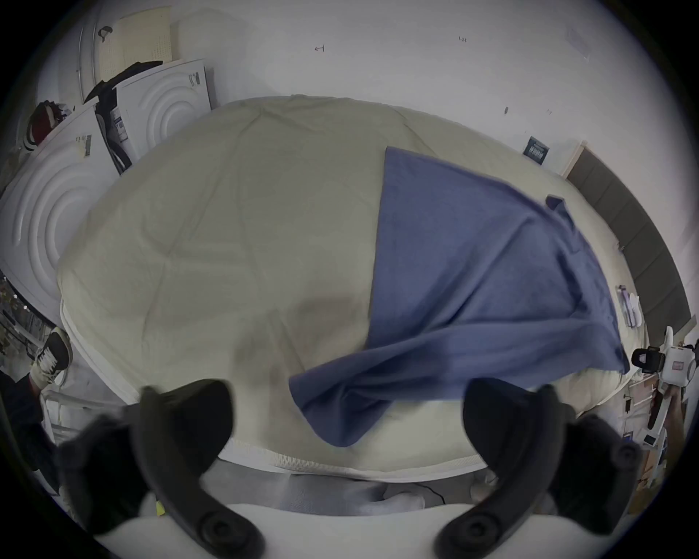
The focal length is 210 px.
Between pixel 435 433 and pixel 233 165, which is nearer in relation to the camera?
pixel 435 433

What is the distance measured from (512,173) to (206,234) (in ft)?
2.372

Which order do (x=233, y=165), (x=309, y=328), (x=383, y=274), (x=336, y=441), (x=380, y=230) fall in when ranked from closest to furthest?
(x=336, y=441), (x=309, y=328), (x=383, y=274), (x=380, y=230), (x=233, y=165)

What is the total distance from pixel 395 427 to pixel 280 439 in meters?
0.086

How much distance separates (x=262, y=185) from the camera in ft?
0.845

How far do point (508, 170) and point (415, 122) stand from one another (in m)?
0.324

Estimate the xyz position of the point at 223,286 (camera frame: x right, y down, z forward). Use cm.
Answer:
(-12.0, 0.6, 17.4)

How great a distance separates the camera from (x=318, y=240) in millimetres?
212

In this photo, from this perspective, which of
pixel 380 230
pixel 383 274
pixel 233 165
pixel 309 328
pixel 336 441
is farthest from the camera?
pixel 233 165

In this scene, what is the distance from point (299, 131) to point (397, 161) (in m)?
0.238

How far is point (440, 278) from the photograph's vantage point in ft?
0.655

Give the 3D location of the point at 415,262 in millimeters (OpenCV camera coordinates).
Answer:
(68, -18, 208)

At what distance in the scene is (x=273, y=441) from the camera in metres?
0.114

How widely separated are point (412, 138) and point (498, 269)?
0.382m

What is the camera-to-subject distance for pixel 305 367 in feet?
0.479

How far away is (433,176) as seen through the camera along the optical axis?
30.9 centimetres

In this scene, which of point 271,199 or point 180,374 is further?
point 271,199

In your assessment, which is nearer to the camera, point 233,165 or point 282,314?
point 282,314

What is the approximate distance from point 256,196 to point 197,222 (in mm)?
86

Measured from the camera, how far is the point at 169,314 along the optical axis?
15.1cm

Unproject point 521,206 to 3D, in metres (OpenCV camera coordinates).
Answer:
(0.342, -0.147, 0.302)

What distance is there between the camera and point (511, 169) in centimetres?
44.0

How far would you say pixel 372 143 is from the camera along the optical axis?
0.359 meters
